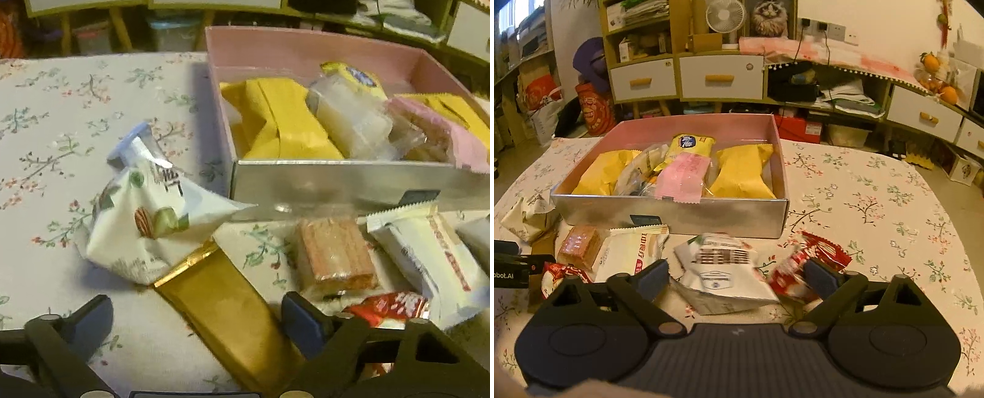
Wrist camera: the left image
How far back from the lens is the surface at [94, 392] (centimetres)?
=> It's roughly 5.7 cm from the lens.
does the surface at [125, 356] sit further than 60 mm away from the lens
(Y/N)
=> Y
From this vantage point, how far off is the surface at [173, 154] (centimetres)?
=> 23.3 cm.
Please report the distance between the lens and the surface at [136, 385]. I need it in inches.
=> Around 5.2 in.
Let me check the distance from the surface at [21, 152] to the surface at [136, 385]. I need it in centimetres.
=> Looks like 19.9 cm.
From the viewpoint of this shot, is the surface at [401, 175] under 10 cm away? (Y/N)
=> N
